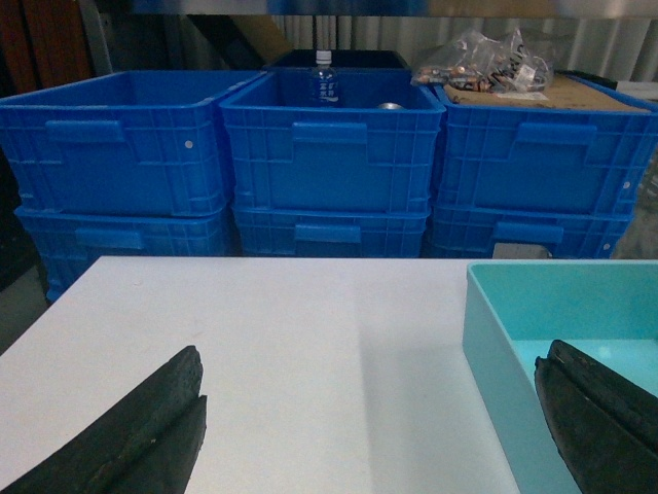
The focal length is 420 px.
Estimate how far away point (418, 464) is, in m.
0.340
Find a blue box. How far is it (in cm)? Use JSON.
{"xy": [69, 241], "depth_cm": 64.3}
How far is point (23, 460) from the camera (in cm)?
34.3
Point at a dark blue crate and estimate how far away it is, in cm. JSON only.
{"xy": [302, 234], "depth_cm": 65.7}
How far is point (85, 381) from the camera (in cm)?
41.7
